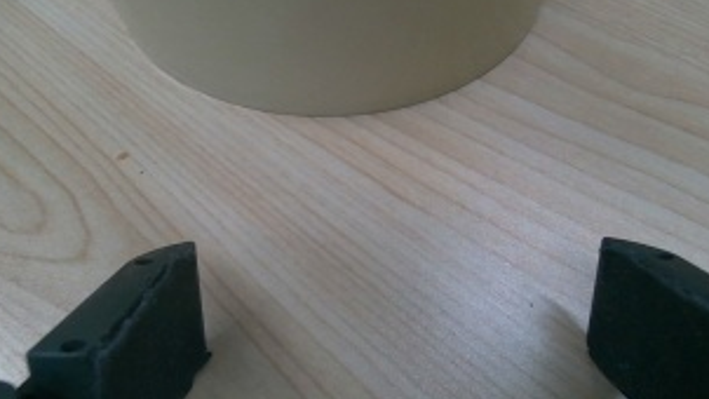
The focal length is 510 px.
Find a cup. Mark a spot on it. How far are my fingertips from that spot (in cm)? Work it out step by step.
Where the fingertips would meet: at (394, 261), depth ≈ 11.2 cm
Cup: at (296, 31), depth ≈ 11.0 cm
Forward = object depth − fingertip depth = 11.0 − 11.2 = -0.2 cm
Right of the fingertips ≈ -2.1 cm
Down from the fingertips ≈ -5.0 cm
Straight-line distance = √(forward² + right² + down²) = √((-0.2)² + (-2.1)² + (-5.0)²) = 5.4 cm
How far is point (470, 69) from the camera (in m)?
0.13
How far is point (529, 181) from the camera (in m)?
0.12
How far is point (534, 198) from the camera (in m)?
0.12
